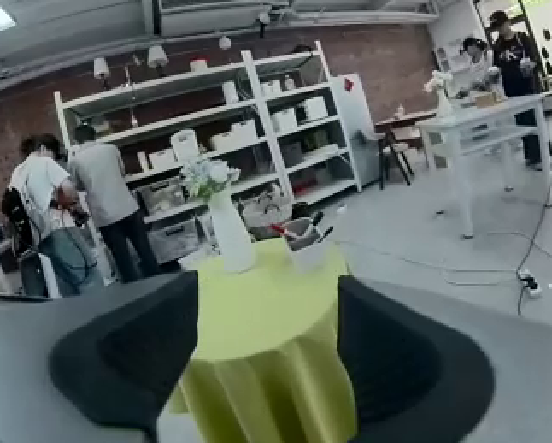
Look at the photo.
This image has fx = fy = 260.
* **depth to the pen holder located at (303, 231):** 0.7 m
* **closest between the table located at (260, 325) and the spot at pixel (204, 5):** The table located at (260, 325)
* **the spot at pixel (351, 5) z-depth:** 3.2 m
* **point-to-point distance the table located at (260, 325)–the spot at pixel (163, 265):** 2.2 m
* **depth order the spot at pixel (200, 259) vs the spot at pixel (305, 0) - farther:** The spot at pixel (305, 0)
* **estimated 3D distance, the pen holder located at (303, 231) to the spot at pixel (99, 236):** 2.2 m
* **depth to the spot at pixel (185, 211):** 2.4 m
